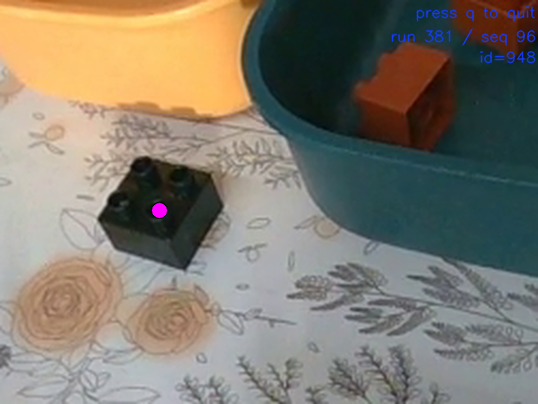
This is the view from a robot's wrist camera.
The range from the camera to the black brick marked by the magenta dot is 29.2 cm.
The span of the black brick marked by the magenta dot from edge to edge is 3.5 cm.
